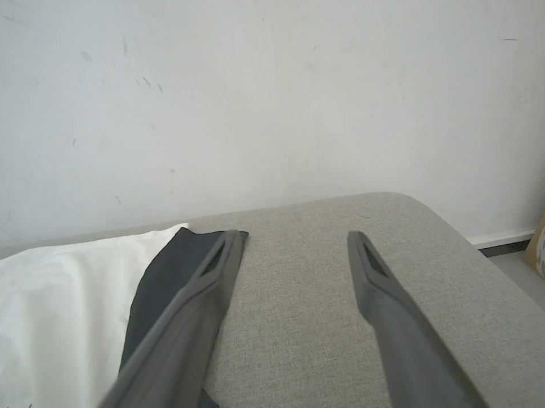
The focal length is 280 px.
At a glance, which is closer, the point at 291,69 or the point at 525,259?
the point at 291,69

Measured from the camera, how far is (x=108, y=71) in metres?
0.47

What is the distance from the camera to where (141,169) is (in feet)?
1.84

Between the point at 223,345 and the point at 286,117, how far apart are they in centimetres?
40.3

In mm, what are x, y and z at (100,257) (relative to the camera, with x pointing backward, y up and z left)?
(-400, -74, 235)

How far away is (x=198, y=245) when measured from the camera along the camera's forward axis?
0.39 metres

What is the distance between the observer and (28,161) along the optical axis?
1.758ft

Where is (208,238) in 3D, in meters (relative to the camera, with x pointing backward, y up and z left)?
(-0.405, -0.049, 0.091)

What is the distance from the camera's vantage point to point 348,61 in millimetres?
481

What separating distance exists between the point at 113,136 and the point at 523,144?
0.87 meters

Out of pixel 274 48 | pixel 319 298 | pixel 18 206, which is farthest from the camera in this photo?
pixel 18 206

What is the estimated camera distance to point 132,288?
0.34 metres

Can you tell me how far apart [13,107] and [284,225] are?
1.627ft

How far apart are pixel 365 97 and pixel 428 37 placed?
0.474ft

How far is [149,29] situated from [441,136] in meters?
0.58

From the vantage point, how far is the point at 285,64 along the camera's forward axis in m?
0.48

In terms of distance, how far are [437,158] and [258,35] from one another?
45.2 centimetres

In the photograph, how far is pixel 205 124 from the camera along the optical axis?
524 mm

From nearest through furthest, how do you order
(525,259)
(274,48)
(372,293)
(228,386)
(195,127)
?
(372,293), (228,386), (274,48), (195,127), (525,259)

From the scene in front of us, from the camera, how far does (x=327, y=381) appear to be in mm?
225

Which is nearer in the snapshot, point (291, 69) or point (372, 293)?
point (372, 293)

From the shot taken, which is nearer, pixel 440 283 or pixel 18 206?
pixel 440 283

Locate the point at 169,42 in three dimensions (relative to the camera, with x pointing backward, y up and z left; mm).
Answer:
(-450, 255, 163)
